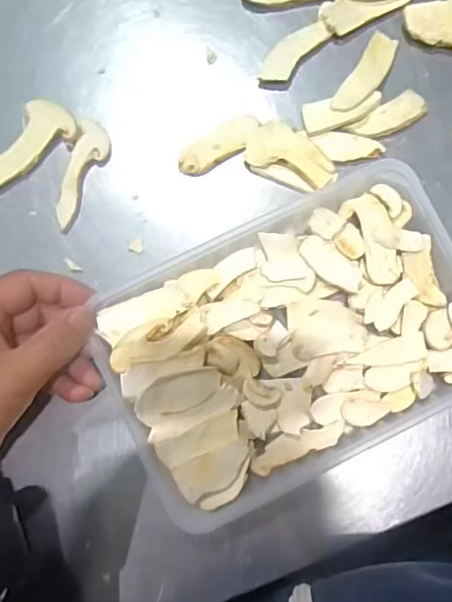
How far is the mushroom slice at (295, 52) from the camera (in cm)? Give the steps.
Endpoints: (322, 21), (261, 82)
True span ≈ 6.0 cm
Span in the image = √((322 − 261)² + (82 − 21)²) = 86 px
Focal length ≈ 520 px
Depth = focal length × true span / span in the image = 520 × 6.0 / 86 = 36.3 cm
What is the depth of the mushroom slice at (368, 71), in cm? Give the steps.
Endpoints: (390, 38), (342, 111)
True span ≈ 6.1 cm
Span in the image = √((390 − 342)² + (111 − 38)²) = 87 px
Depth = focal length × true span / span in the image = 520 × 6.1 / 87 = 36.5 cm
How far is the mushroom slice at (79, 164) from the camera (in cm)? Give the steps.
Endpoints: (92, 120), (65, 232)
True span ≈ 7.8 cm
Span in the image = √((92 − 65)² + (232 − 120)²) = 115 px
Depth = focal length × true span / span in the image = 520 × 7.8 / 115 = 35.3 cm
